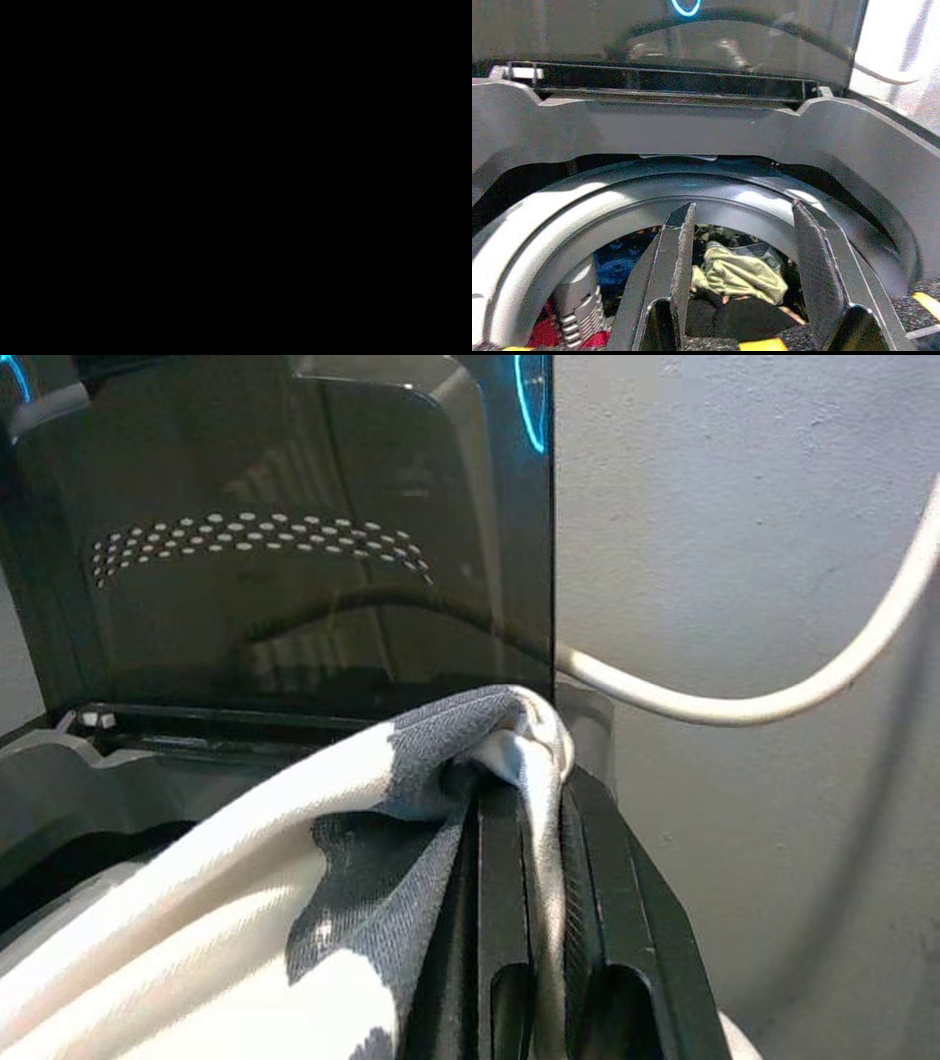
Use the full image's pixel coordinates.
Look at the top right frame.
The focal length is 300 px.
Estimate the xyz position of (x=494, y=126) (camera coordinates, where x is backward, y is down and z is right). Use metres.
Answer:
(-0.248, -0.040, -0.179)

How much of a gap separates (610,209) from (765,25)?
0.288 metres

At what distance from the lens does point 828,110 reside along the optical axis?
0.341 m

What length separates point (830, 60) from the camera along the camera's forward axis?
1.178 feet

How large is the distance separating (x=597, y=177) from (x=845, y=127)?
302mm

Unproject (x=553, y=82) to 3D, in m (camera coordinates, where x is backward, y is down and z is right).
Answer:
(-0.307, -0.096, -0.160)

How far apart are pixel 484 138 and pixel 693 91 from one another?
20.5 centimetres

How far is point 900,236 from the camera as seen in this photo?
0.292m

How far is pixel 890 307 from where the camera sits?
66 millimetres

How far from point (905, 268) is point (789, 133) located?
0.185m

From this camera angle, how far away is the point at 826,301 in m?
0.075

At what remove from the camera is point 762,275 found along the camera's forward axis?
1.549 ft

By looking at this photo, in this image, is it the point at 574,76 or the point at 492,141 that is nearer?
the point at 492,141

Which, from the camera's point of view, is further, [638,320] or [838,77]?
[838,77]

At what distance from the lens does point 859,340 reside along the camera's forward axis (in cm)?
6.8

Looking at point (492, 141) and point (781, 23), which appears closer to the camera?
point (492, 141)

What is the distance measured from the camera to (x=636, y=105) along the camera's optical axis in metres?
0.313
